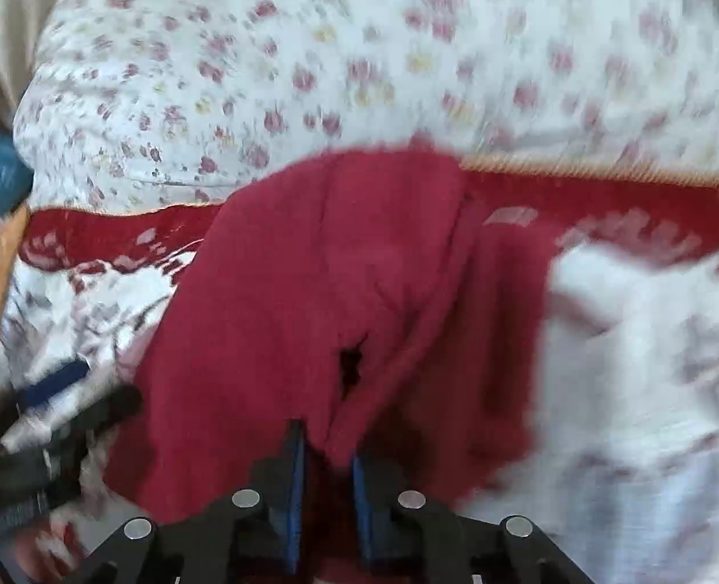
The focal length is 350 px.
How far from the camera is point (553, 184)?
0.918ft

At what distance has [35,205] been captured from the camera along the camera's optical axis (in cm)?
51.0

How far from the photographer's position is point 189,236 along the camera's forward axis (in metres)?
0.371

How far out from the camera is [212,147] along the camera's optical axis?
383mm

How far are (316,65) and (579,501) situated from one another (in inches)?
15.98

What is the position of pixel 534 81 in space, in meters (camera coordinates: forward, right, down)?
(0.260, 0.167, -0.201)

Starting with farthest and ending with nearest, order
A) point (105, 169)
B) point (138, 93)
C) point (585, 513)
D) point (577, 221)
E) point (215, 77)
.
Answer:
point (105, 169) → point (138, 93) → point (215, 77) → point (577, 221) → point (585, 513)

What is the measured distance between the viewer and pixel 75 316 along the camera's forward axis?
351 millimetres

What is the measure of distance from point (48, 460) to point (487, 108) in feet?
1.301

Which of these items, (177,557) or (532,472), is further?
(532,472)

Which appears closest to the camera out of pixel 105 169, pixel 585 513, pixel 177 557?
pixel 177 557

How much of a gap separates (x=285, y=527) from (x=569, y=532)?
0.129 metres

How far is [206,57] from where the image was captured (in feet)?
1.105

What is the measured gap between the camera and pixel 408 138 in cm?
32.7

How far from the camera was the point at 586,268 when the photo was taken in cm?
20.4

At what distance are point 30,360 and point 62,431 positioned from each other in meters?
0.419

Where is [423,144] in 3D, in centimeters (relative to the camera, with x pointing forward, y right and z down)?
(32.7, 6.6, -14.7)

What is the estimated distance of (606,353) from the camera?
0.161 m

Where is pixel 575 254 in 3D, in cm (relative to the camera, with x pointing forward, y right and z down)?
(21.4, 15.1, -3.1)

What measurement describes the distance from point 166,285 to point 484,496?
1.024ft

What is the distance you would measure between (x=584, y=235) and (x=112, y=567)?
0.304m

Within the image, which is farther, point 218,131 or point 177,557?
point 218,131

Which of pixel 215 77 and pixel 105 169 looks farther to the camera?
pixel 105 169
